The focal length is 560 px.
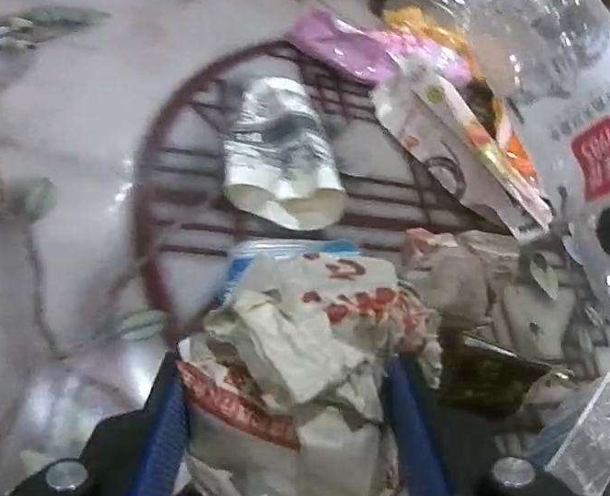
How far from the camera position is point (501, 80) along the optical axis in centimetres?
19.0

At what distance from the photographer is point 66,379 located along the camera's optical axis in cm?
24.4

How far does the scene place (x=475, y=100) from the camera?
20.31 inches

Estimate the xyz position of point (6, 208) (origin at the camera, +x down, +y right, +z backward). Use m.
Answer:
(-0.021, -0.167, -0.282)

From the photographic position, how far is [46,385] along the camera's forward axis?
239 mm

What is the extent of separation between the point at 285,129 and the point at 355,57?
146 millimetres

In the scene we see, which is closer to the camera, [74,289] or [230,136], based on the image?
[74,289]

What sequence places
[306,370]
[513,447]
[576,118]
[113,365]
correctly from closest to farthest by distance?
[306,370]
[576,118]
[113,365]
[513,447]

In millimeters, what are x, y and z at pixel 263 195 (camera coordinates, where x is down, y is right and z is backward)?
(-31, -25, -332)

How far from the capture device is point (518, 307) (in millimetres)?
376

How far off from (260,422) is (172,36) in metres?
0.39

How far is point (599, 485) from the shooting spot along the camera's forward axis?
0.25 m

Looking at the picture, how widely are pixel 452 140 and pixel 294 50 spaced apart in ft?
0.53

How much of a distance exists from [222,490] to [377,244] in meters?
0.27

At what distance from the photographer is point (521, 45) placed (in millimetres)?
181

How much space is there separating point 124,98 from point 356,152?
6.75 inches

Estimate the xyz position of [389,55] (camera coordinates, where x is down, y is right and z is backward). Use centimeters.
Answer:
(-16.1, 7.2, -44.7)

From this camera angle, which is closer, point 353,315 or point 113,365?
point 353,315

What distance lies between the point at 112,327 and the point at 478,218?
0.28m

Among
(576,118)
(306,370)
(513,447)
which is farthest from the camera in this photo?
(513,447)

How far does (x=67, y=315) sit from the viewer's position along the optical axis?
26.3 cm

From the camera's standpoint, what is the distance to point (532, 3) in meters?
0.17

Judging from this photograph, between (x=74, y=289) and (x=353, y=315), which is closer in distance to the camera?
(x=353, y=315)
